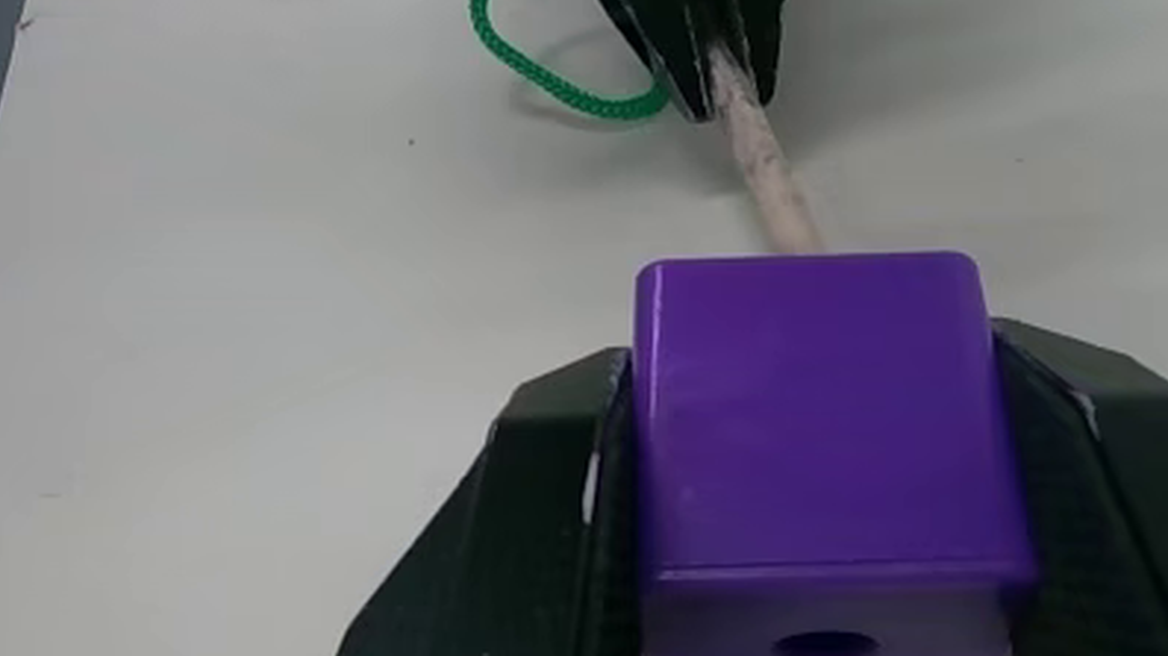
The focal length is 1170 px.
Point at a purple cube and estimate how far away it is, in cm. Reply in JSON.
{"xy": [834, 466], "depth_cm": 8.3}
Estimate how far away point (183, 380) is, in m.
0.126
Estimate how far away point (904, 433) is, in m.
0.084
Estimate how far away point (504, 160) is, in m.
0.141
